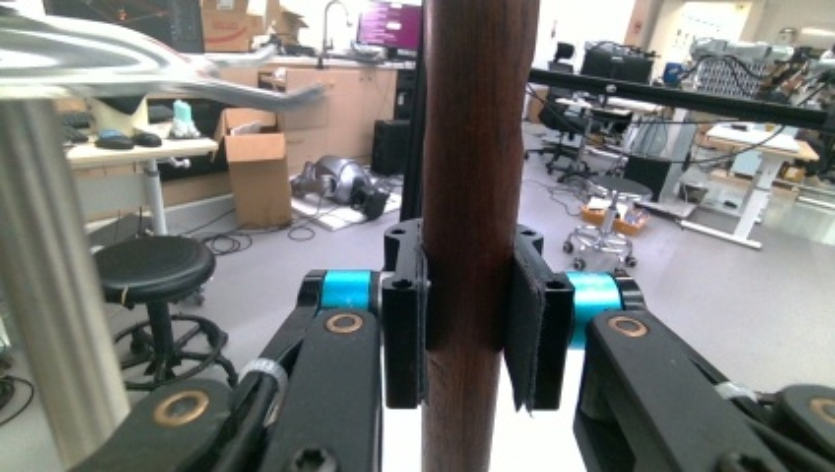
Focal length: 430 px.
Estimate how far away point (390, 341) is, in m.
0.080
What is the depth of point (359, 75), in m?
3.100
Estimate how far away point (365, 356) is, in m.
0.064
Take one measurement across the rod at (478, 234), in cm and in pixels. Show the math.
Actual size ≈ 1.8 cm
Opposite edges: (423, 233), (512, 235)
Size in the image = √((512 - 423)² + (235 - 233)²) = 89 px
